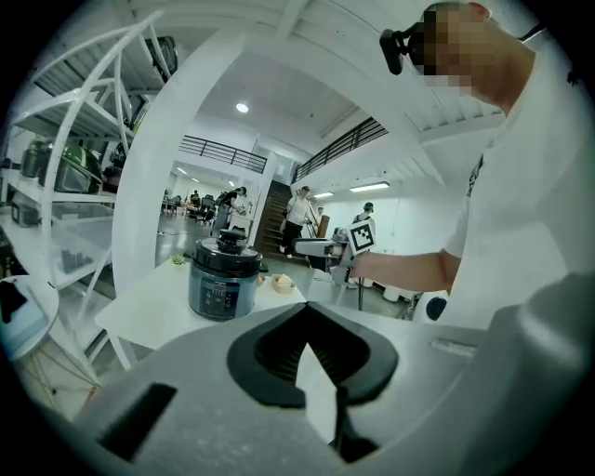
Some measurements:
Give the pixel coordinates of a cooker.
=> 224,280
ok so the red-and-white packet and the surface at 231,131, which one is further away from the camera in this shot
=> Red-and-white packet not visible
